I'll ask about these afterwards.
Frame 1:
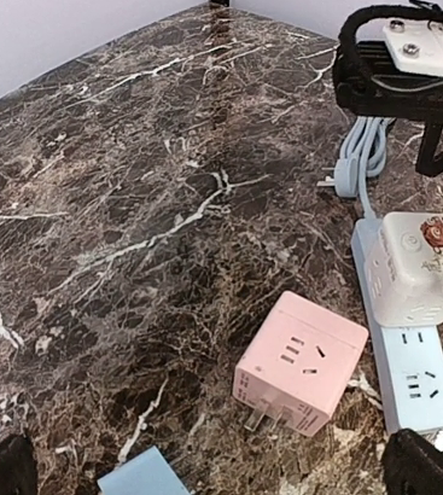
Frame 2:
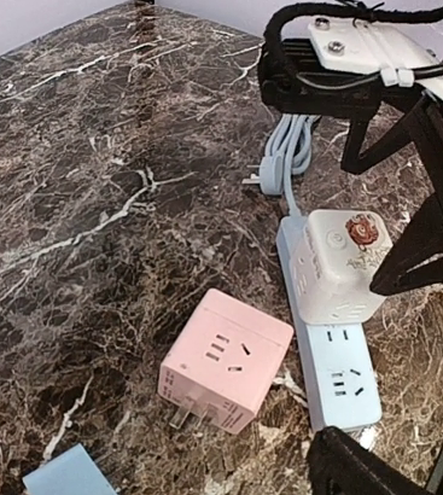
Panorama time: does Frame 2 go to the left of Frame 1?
no
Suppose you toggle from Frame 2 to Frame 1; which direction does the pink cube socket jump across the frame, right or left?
right
